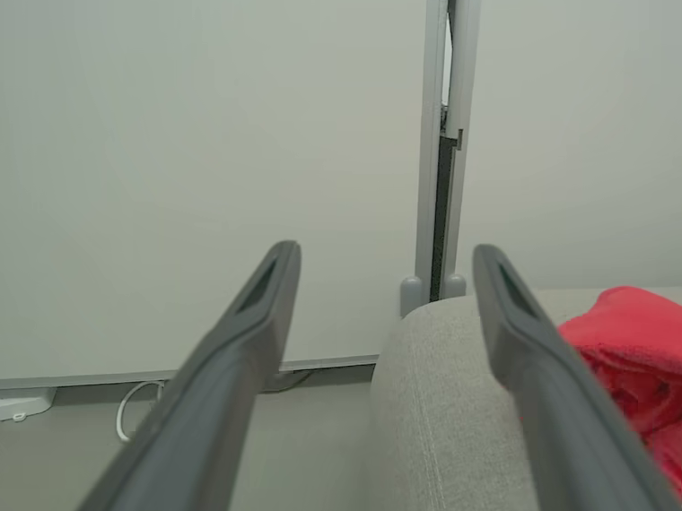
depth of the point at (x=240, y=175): 27.1 inches
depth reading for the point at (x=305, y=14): 23.5 inches
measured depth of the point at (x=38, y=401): 33.8 inches
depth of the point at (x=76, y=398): 35.1 inches
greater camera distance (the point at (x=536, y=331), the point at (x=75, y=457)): The point at (x=75, y=457)
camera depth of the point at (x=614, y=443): 2.3 inches
